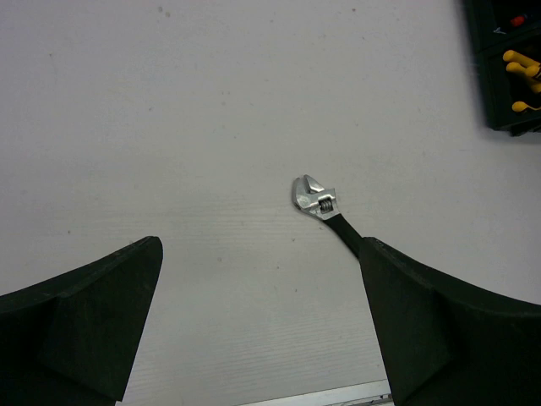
How far is pixel column 374, row 291 from me, looking through this camera? -> 5.1 inches.
Seen from the camera, which is farther off, pixel column 18, row 190 or pixel column 413, row 60? -> Pixel column 413, row 60.
What's the camera depth reading for pixel column 321, row 164? -> Depth: 15.9 inches.
Can you tell how far pixel column 167, row 21 is from the camera? -> Roughly 15.9 inches from the viewpoint.
how far pixel column 335, row 187 from pixel column 321, row 164 -> The distance is about 1.3 inches.
What distance separates pixel column 274, row 193 from the camera? -> Depth: 15.1 inches.
does pixel column 335, row 187 exceed 9 inches in distance from the camera -> yes
